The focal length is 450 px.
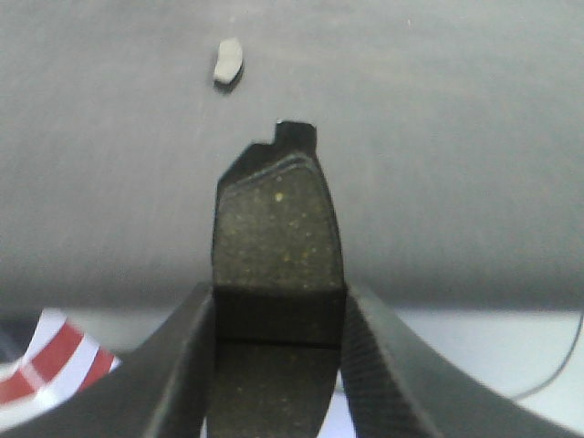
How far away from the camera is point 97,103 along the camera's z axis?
543mm

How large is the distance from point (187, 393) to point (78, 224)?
15.01 inches

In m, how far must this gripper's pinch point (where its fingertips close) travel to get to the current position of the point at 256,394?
0.024

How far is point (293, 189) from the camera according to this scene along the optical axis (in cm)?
11.4

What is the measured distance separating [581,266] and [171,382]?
448 mm

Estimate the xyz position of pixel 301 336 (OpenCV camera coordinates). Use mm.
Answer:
(5, 36, 119)

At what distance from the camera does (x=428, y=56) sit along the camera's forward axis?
2.125 feet

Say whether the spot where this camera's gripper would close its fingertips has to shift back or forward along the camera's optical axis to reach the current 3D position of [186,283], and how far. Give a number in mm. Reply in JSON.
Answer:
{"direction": "forward", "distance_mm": 273}

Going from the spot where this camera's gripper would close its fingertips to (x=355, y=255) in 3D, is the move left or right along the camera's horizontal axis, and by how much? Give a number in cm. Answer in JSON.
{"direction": "right", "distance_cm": 6.7}

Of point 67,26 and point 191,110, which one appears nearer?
point 191,110

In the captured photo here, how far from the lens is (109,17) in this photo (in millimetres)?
683

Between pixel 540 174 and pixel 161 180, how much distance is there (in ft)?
1.320

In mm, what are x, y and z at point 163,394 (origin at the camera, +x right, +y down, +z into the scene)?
(-18, 30, 69)

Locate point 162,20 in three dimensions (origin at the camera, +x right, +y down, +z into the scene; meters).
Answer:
(-0.179, -0.269, 0.685)

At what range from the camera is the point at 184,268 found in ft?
1.305

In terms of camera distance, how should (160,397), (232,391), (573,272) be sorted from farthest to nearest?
(573,272) > (232,391) > (160,397)

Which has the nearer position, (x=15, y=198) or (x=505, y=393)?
(x=505, y=393)

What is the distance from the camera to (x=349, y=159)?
0.493 m

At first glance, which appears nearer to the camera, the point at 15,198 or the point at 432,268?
the point at 432,268

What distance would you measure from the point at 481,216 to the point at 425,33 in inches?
14.49

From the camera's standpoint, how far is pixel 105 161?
1.574 ft

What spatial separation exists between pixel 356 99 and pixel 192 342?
517 millimetres

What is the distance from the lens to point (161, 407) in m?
0.065

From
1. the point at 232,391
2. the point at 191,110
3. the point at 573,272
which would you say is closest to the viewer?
the point at 232,391

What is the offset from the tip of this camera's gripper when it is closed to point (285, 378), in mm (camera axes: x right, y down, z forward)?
(1, 18, 2)

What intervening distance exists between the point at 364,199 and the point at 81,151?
0.305 meters

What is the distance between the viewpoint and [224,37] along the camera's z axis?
0.657 m
